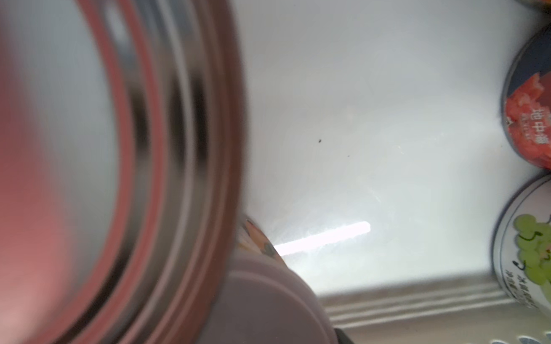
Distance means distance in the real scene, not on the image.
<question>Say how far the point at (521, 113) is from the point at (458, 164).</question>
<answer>3.2 centimetres.</answer>
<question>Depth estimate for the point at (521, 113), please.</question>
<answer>16.1 centimetres.</answer>
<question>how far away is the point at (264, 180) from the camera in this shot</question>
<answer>14.6 centimetres.</answer>
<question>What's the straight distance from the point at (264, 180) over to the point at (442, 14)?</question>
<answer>11.1 centimetres.</answer>
